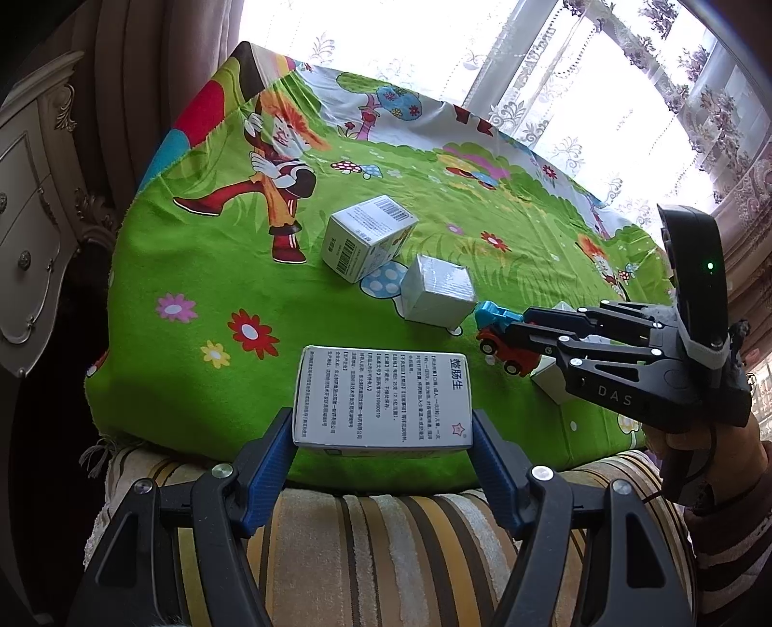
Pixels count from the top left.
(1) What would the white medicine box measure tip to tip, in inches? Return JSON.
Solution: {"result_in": 2.6}
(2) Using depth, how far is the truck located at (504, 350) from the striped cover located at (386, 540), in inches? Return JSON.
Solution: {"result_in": 6.1}
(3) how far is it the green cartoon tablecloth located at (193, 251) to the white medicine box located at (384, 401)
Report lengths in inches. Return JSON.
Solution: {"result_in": 5.9}
